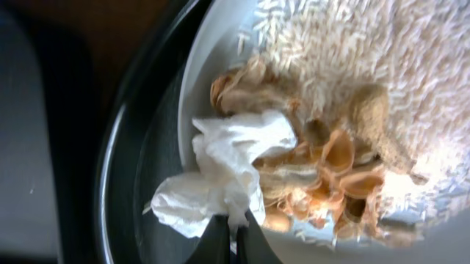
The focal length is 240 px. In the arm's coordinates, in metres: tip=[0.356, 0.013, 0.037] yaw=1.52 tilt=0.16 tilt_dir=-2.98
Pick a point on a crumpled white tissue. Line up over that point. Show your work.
Crumpled white tissue: at (224, 172)
Going straight down, the gripper lands at: (236, 172)
Offset right in the image ≈ -0.004 m
Offset up in the image ≈ 0.017 m
Image right, in the arm's axes = (cos(yaw), sin(yaw)) = (cos(1.52), sin(1.52)) = (0.051, 0.999)
Image up, in the arm's axes = (-sin(yaw), cos(yaw)) = (-0.999, 0.051)
Move = offset right × image right + offset up × image up = -0.004 × (0.051, 0.999) + 0.017 × (-0.999, 0.051) = (-0.017, -0.003) m
New position = tip + move = (0.356, 0.013) + (-0.017, -0.003) = (0.339, 0.010) m
Length of the move = √((-0.017)² + (-0.003)²) = 0.017 m
Lined up to begin with (within 0.02 m)? 0.017 < 0.02, so yes
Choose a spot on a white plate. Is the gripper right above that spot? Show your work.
White plate: at (197, 81)
Going straight down, the gripper lands at: (236, 172)
Offset right in the image ≈ -0.018 m
Offset up in the image ≈ 0.050 m
Image right, in the arm's axes = (cos(yaw), sin(yaw)) = (cos(1.52), sin(1.52)) = (0.051, 0.999)
Image up, in the arm's axes = (-sin(yaw), cos(yaw)) = (-0.999, 0.051)
Move = offset right × image right + offset up × image up = -0.018 × (0.051, 0.999) + 0.050 × (-0.999, 0.051) = (-0.051, -0.015) m
New position = tip + move = (0.356, 0.013) + (-0.051, -0.015) = (0.305, -0.002) m
Length of the move = √((-0.051)² + (-0.015)²) = 0.053 m
Lined up (within 0.02 m)? 0.053 ≥ 0.02, so no
